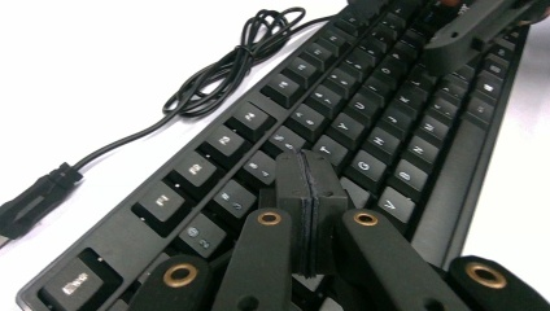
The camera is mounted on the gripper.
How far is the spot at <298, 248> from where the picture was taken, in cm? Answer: Maybe 7.6 centimeters.
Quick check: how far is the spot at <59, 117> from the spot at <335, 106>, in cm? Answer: 15.1 centimeters or so.
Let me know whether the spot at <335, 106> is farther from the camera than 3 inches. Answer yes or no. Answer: yes
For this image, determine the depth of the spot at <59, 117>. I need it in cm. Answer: Looks like 15.3 centimeters.
